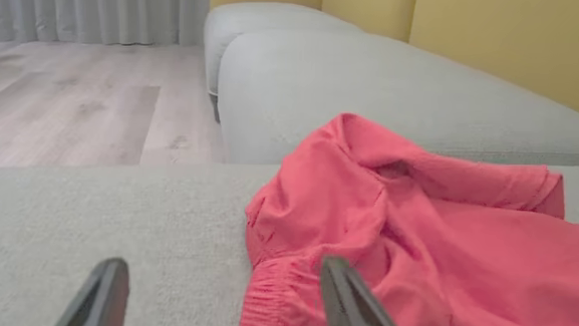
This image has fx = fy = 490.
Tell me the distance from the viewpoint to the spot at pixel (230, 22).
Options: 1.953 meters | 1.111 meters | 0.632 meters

1.953 meters

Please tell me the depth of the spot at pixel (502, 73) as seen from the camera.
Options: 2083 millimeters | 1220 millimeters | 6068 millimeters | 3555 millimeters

1220 millimeters

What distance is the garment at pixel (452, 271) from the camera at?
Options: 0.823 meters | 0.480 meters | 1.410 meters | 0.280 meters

0.280 meters

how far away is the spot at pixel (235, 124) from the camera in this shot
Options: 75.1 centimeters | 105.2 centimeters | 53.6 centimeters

105.2 centimeters

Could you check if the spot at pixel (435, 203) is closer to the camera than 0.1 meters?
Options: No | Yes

No

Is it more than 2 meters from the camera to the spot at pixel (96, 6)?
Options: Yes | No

Yes

